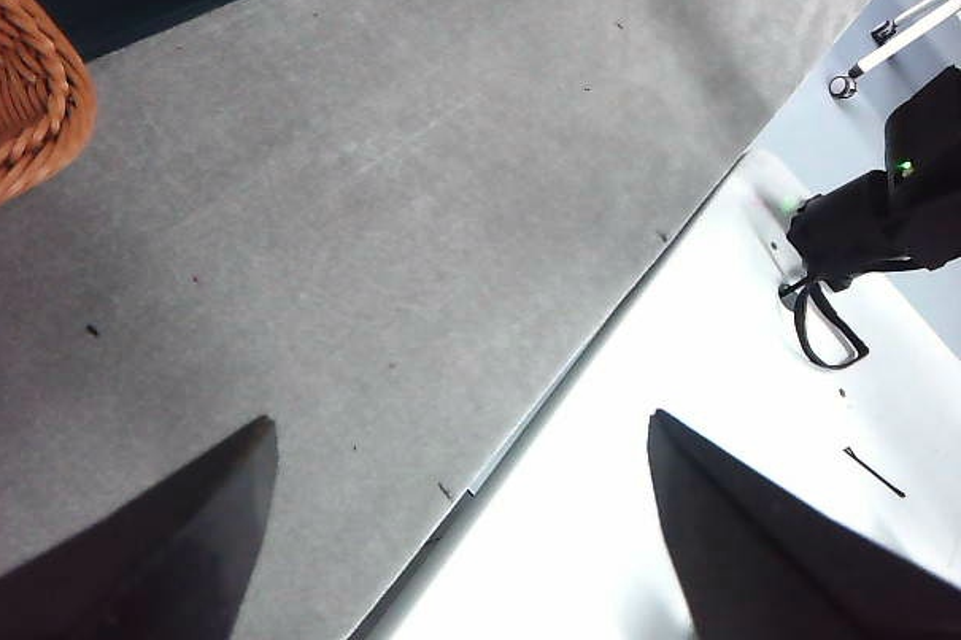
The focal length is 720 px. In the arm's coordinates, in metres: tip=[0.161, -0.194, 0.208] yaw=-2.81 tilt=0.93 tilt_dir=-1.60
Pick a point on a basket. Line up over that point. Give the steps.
Basket: at (19, 99)
Spot straight below the gripper: (254, 553)
Gap right in the image ≈ -0.108 m
Gap up in the image ≈ 0.132 m
Image right, in the arm's axes = (cos(yaw), sin(yaw)) = (cos(-2.81), sin(-2.81)) = (-0.946, -0.326)
Image up, in the arm's axes = (-sin(yaw), cos(yaw)) = (0.326, -0.946)
Move = gap right × image right + gap up × image up = -0.108 × (-0.946, -0.326) + 0.132 × (0.326, -0.946) = (0.145, -0.090) m
Goal = tip + move = (0.161, -0.194) + (0.145, -0.090) = (0.306, -0.284) m
Length of the move = √(0.145² + (-0.090)²) = 0.171 m
Lined up before the move (within 0.02 m)? 0.171 ≥ 0.02, so no
